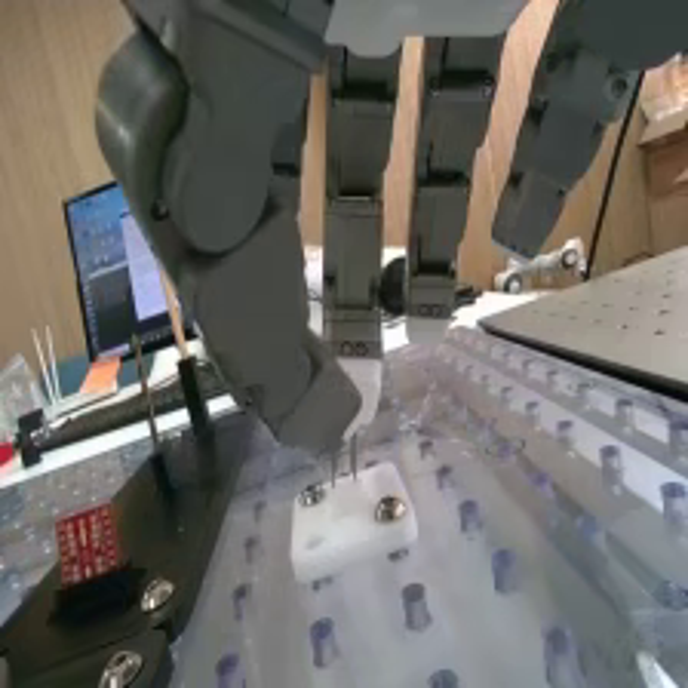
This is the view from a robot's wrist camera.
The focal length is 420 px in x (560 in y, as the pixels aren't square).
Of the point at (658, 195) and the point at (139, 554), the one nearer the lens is the point at (139, 554).
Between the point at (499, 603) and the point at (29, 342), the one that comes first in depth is the point at (499, 603).
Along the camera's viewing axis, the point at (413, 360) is 32.2 cm out.
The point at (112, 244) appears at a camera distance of 100.8 cm.
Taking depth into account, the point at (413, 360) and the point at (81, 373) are 262.1 cm apart.
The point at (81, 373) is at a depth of 240.4 cm.
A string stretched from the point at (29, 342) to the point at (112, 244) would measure 214.4 cm.
